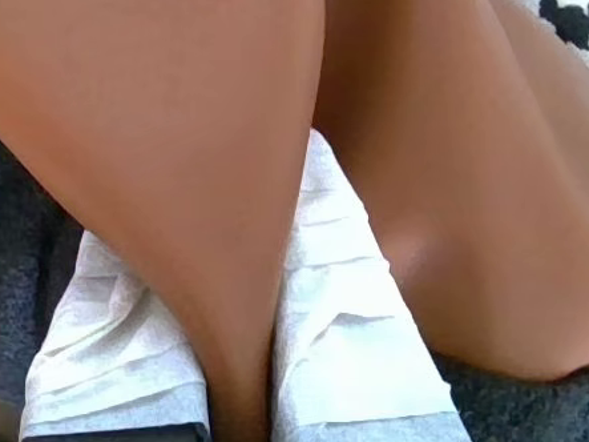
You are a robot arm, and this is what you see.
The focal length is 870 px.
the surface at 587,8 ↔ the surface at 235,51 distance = 0.178 m.
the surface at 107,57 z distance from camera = 0.099 m.
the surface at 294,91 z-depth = 0.101 m.
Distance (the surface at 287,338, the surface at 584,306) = 0.057 m.
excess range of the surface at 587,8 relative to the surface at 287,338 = 0.162 m.
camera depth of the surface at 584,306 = 0.131 m.
